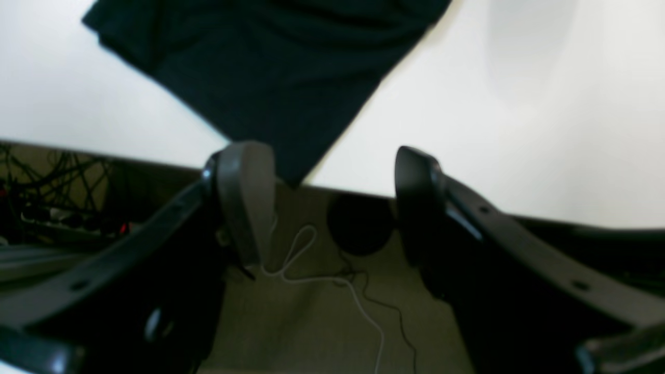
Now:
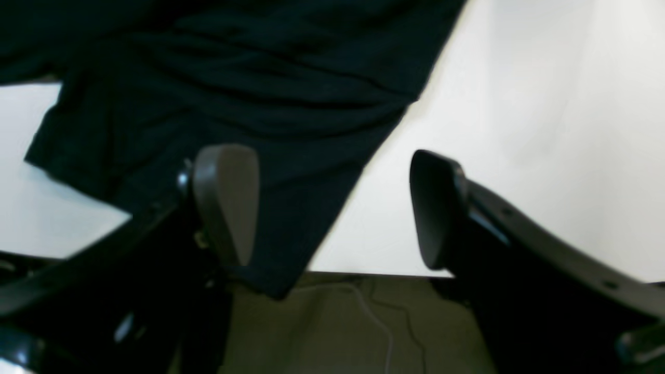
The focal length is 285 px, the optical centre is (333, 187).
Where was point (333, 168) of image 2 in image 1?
[354, 75]
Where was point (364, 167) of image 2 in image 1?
[381, 82]
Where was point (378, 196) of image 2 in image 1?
[393, 108]
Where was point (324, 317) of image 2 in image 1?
[317, 308]
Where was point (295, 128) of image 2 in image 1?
[323, 36]
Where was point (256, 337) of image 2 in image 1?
[246, 323]
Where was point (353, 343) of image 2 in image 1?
[343, 338]
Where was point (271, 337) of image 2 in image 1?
[261, 324]
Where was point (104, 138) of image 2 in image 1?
[153, 20]
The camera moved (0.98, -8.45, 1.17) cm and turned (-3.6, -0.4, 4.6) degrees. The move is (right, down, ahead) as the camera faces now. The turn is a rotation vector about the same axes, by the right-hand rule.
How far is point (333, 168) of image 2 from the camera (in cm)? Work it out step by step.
Same point in image 1: (354, 75)
Lens distortion: small
Without the rotation = (354, 75) rotated by (3.6, 0.4, -4.6) degrees = (347, 52)
Shift in y = 52 - 168 = -116 px
Pixels from centre = 52 - 187 = -135 px
Depth = (focal length * move down - pixels from centre * move ahead) / shift = (285 * (-8.45) - (-135) * 1.17) / (-116) = (-2408.25 - (-157.95)) / (-116) = -2250.3 / (-116) = 19.4 cm
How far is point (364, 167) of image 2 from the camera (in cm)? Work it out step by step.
Same point in image 1: (381, 82)
Lens distortion: small
Without the rotation = (381, 82) rotated by (3.6, 0.4, -4.6) degrees = (375, 57)
Shift in y = 57 - 167 = -110 px
Pixels from centre = 57 - 187 = -130 px
Depth = (focal length * move down - pixels from centre * move ahead) / shift = (285 * (-8.45) - (-130) * 1.17) / (-110) = (-2408.25 - (-152.1)) / (-110) = -2256.15 / (-110) = 20.5 cm
